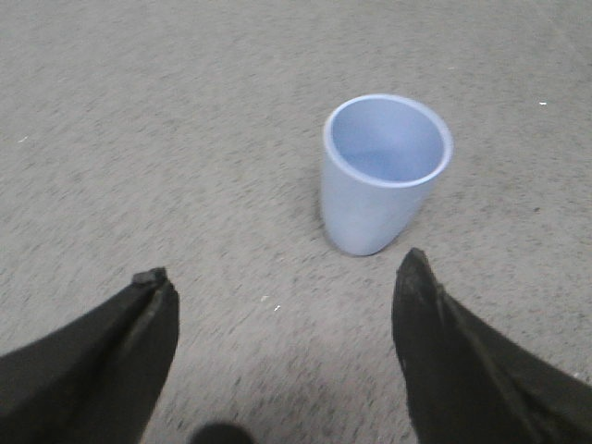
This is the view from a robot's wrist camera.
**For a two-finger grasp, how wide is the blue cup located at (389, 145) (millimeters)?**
Approx. 73 millimetres

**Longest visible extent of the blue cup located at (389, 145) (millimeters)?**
Approx. 117 millimetres

